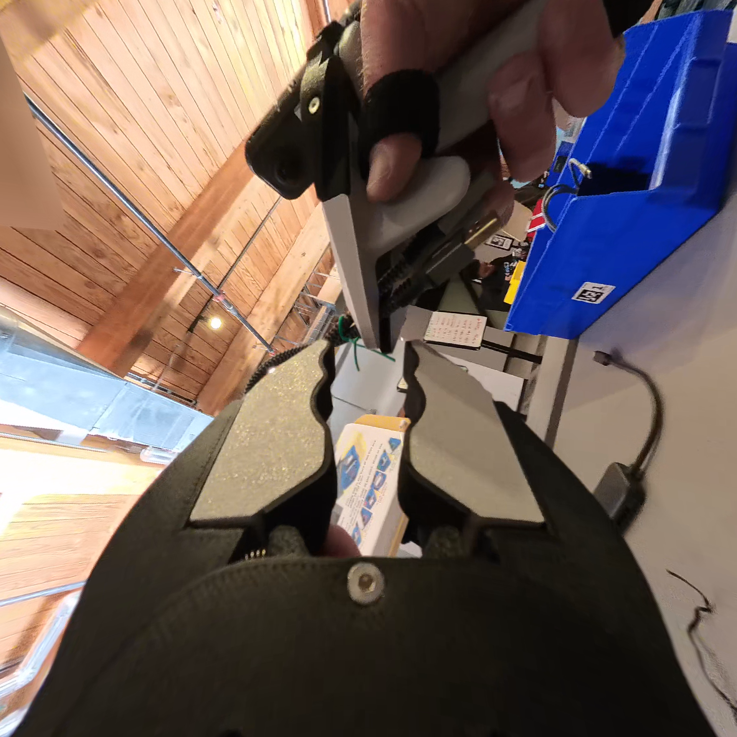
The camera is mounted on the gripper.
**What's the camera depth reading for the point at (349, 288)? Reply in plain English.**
Relative to the camera, the point at (349, 288) sits at a depth of 13.1 centimeters.

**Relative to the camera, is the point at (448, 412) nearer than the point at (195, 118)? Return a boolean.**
true

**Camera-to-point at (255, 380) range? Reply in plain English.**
From the lens, the point at (255, 380) is about 202.1 centimeters away.

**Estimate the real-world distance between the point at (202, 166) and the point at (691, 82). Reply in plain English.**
Straight-line distance, the point at (202, 166) to the point at (691, 82): 322.8 centimeters.

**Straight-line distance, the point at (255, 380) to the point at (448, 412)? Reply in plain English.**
The distance of the point at (255, 380) from the point at (448, 412) is about 207.8 centimeters.

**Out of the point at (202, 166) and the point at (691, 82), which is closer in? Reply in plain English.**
Looking at the point at (202, 166) and the point at (691, 82), the camera sits closer to the point at (691, 82).

